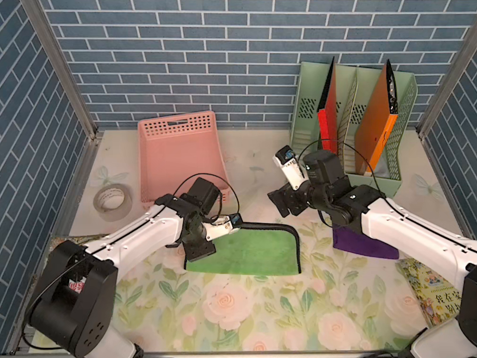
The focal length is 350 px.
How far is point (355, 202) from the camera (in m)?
0.611
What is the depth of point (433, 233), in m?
0.517
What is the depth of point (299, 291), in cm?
87.4
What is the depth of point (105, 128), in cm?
126.9
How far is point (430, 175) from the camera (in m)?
1.117
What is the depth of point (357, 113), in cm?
114.7
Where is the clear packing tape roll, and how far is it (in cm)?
(113, 202), 102.8 cm
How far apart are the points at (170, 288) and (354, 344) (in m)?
0.456
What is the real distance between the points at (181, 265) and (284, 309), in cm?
27.9
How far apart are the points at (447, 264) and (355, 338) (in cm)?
43.0
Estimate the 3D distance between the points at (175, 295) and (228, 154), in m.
0.473
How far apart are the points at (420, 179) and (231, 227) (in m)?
0.668
